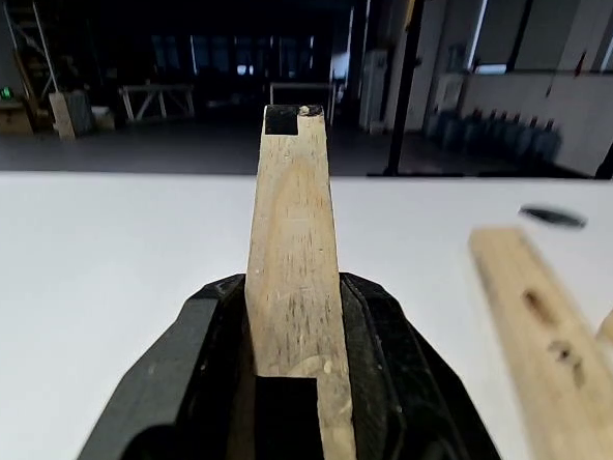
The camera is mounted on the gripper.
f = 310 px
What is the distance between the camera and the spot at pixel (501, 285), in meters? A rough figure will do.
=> ~0.21 meters
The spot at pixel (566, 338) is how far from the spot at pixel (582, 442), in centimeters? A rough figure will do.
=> ~6 centimeters
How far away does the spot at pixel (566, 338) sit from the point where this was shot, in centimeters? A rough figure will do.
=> ~17 centimeters
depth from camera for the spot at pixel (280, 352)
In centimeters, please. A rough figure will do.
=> ~7 centimeters
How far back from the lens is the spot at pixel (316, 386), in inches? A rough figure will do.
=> ~3 inches
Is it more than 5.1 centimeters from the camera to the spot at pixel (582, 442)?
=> yes
